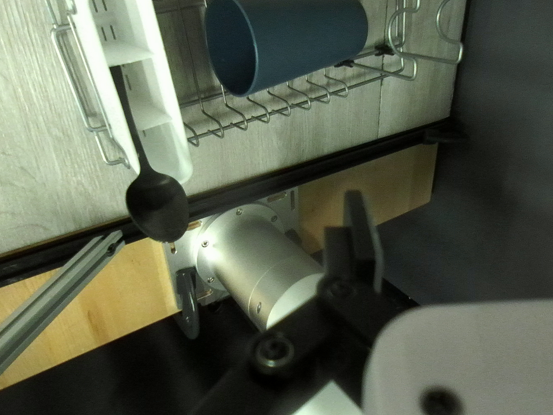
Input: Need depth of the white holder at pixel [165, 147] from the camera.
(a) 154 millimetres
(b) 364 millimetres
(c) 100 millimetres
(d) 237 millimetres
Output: b
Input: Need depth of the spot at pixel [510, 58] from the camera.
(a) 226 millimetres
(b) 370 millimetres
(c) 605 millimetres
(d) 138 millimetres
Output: c
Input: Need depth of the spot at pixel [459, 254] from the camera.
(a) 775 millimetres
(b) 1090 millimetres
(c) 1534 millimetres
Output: a
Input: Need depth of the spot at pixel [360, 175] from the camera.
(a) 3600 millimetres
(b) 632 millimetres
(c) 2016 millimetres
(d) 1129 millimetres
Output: b
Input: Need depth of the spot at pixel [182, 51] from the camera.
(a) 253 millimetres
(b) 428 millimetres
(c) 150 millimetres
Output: b
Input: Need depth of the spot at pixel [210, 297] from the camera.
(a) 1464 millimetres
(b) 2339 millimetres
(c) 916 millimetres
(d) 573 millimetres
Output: d
